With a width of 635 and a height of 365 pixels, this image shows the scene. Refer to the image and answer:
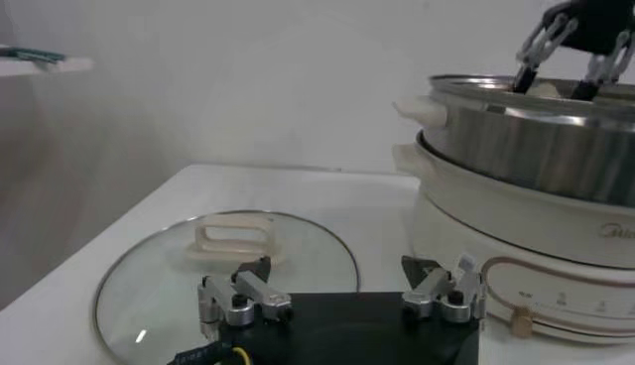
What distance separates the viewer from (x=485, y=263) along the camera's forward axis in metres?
0.309

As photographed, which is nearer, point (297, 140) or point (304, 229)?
point (304, 229)

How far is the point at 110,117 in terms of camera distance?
0.696m

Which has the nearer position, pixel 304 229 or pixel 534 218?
pixel 534 218

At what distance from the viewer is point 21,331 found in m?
0.295

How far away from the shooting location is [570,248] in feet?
0.878

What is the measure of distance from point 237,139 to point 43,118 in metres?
0.429

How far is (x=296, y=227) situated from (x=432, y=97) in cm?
25.3

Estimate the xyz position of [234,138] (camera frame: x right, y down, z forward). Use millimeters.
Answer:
(-177, -106, 698)

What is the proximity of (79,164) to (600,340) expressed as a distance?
3.092 ft

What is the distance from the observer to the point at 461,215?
322 mm

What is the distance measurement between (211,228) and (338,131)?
1.259 feet

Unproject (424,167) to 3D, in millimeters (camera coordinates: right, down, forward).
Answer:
(114, -22, 349)

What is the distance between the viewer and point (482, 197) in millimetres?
297

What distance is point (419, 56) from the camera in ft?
1.999

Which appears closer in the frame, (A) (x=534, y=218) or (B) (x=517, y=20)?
(A) (x=534, y=218)

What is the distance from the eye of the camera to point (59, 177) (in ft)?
2.506

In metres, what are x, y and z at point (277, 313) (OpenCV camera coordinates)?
(-0.018, 0.057, 0.149)

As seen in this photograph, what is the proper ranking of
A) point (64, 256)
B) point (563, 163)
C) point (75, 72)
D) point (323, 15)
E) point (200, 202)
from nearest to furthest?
point (563, 163), point (200, 202), point (323, 15), point (75, 72), point (64, 256)

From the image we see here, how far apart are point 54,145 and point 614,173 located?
953mm

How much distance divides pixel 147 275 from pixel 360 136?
467 millimetres

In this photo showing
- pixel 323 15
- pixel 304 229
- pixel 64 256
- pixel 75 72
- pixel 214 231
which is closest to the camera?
pixel 214 231

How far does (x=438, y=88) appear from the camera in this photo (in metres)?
0.335
